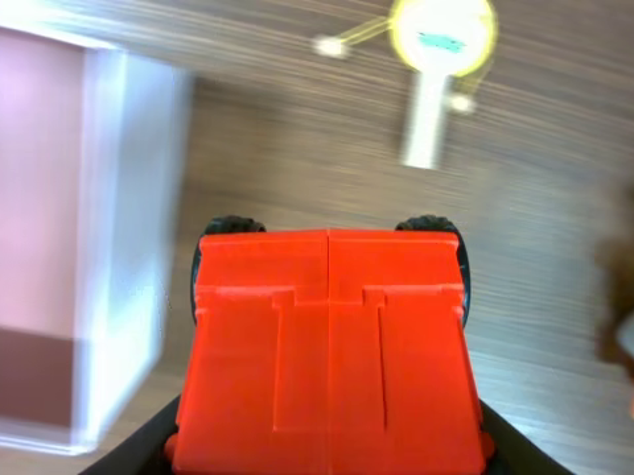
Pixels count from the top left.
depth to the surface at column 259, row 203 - 0.271 meters
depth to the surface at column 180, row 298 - 0.289 meters
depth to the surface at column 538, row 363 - 0.295 meters
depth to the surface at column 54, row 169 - 0.268 meters
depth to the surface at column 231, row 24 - 0.243 meters
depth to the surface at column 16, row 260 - 0.285 meters
